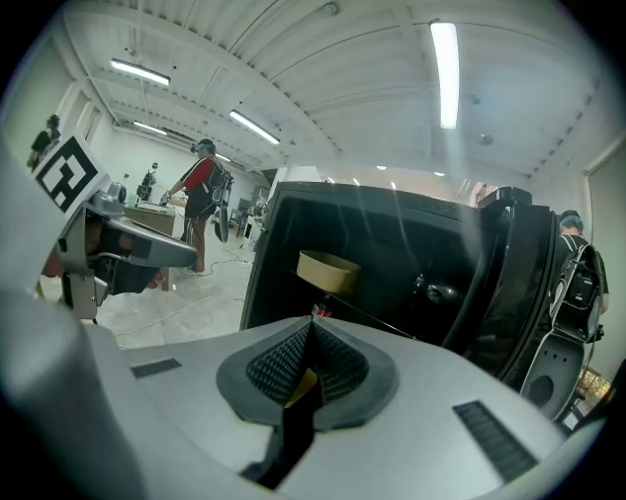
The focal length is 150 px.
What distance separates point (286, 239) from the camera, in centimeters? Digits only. 31.0
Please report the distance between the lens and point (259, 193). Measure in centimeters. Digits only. 407.1
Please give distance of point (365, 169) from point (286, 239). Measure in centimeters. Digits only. 367.6
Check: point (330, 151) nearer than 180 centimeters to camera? No.
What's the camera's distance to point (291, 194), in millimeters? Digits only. 262
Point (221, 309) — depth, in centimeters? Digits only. 124.4
